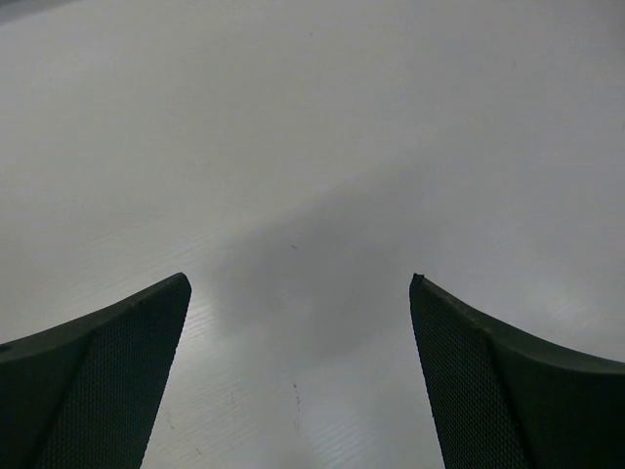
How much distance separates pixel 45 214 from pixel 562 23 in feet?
1.786

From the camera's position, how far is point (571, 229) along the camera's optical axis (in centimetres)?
38.8

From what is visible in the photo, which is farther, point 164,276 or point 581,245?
point 581,245

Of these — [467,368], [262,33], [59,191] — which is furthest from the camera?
[262,33]

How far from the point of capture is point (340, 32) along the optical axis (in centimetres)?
37.0

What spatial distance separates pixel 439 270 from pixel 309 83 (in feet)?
0.704

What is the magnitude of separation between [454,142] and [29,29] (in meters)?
0.395

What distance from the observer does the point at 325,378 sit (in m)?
0.334

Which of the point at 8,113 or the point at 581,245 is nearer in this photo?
the point at 8,113

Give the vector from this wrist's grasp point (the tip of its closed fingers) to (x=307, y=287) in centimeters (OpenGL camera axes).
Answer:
(0.1, -2.7, -19.1)

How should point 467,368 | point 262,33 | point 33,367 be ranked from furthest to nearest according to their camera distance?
point 262,33 → point 467,368 → point 33,367

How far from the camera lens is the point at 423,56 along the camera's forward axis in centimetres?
38.2

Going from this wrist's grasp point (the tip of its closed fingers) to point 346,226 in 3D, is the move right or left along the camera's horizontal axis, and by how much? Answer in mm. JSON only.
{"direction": "right", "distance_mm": 37}

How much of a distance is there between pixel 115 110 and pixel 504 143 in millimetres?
370

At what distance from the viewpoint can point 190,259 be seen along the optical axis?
32.7 centimetres

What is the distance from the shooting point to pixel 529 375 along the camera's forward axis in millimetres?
66

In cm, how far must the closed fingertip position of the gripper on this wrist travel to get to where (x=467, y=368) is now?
7.3

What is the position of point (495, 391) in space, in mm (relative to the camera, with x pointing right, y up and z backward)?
(38, -32, -78)

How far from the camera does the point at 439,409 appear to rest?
112 millimetres

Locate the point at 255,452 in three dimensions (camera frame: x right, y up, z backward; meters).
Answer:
(-0.048, -0.180, -0.319)

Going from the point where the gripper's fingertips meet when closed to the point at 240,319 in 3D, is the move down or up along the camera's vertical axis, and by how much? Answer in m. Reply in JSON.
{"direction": "down", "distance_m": 0.053}

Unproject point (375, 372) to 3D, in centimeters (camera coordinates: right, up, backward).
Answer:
(5.6, -12.0, -34.2)

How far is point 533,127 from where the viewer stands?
1.289ft

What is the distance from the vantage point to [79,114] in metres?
0.325

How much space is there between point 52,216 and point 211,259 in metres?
0.134

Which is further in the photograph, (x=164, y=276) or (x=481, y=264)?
(x=481, y=264)

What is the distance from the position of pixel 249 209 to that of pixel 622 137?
404mm
